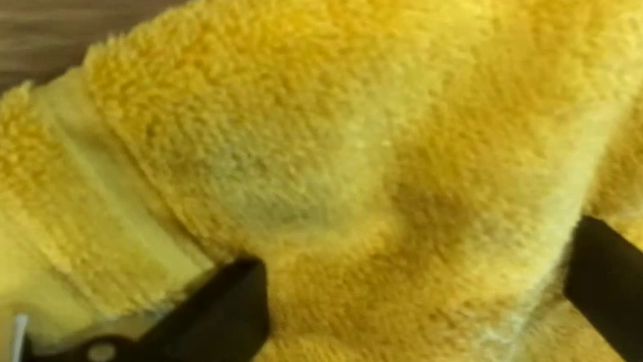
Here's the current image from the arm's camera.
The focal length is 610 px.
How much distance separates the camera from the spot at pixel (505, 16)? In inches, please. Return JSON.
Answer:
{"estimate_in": 5.1}
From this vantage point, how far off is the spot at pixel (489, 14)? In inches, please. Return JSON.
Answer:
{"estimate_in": 5.1}
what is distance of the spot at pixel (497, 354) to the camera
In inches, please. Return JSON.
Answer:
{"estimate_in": 5.9}
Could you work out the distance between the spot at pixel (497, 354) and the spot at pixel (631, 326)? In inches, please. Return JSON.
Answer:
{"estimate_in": 1.3}
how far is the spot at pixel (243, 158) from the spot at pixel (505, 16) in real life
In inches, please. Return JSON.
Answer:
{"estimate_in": 2.5}
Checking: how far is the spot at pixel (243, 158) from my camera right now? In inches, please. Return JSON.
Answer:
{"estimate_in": 5.0}
